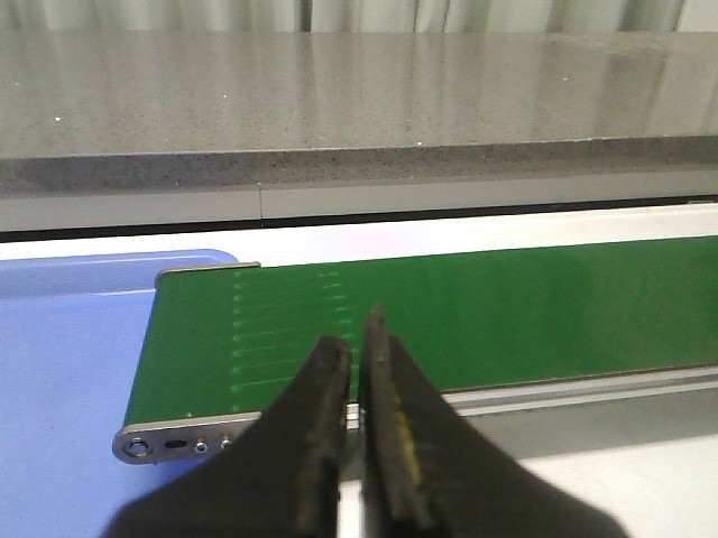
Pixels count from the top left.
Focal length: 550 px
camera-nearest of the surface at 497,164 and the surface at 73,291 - The surface at 73,291.
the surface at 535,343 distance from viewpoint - 36.9cm.
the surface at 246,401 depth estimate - 32.2cm.
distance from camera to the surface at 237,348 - 36.2cm.
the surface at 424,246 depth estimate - 60.5cm.
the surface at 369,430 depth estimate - 9.2cm.
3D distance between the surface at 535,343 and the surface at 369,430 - 30.3cm.
